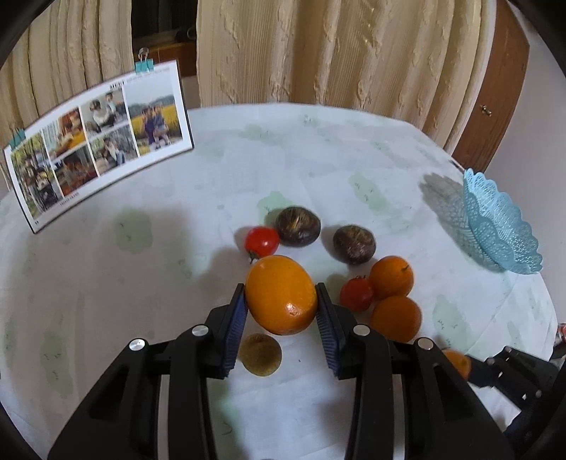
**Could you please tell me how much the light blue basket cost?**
I'm sorry, but I can't tell its price from the photo.

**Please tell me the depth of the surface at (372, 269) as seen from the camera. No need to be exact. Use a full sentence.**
The surface at (372, 269) is at a depth of 17 cm.

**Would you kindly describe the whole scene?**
A black gripper is holding an orange fruit over a table with a pale, patterned cover, where more round fruits and some red tomatoes are scattered. A light blue basket sits at the right, and a white panel of photos stands at the upper left. Beige curtains and a brown door are in the background.

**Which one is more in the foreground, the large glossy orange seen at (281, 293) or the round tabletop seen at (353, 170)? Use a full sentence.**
When the large glossy orange seen at (281, 293) and the round tabletop seen at (353, 170) are compared by distance to the camera, the closer is the large glossy orange.

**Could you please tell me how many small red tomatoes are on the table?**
Two red tomatoes.

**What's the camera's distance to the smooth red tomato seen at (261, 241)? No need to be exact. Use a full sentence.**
The smooth red tomato seen at (261, 241) sits 17 cm from the camera.

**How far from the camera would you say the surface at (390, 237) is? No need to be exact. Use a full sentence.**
The distance from the camera to the surface at (390, 237) is 21 cm.

